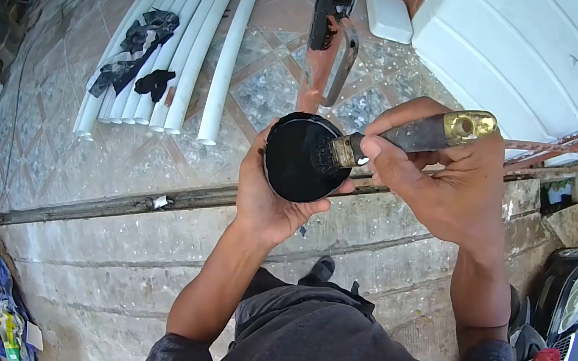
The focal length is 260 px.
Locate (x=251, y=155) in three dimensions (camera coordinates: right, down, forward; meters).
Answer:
(-0.037, -0.025, 0.259)

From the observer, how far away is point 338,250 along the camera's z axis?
1.367 m

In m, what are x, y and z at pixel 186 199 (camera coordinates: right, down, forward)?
(-0.592, 0.102, 1.420)

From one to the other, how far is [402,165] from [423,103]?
0.040 m

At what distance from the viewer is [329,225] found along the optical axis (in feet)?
4.495

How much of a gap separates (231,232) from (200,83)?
4.150 feet

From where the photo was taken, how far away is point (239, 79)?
1289mm

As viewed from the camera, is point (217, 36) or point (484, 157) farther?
point (217, 36)

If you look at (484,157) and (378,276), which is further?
(378,276)

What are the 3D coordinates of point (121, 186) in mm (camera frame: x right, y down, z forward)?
(-981, 18, 1301)

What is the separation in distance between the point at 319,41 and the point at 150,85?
1.146 meters

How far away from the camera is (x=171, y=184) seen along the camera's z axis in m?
1.341

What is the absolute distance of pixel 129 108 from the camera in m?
1.110

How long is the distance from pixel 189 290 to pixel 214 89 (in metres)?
1.036

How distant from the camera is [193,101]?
3.971 feet

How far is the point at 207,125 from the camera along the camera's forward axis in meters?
1.143

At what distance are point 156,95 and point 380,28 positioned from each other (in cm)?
126.8

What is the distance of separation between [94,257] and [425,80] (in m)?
2.349

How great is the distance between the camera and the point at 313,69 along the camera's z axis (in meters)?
0.333

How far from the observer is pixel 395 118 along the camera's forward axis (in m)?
0.148
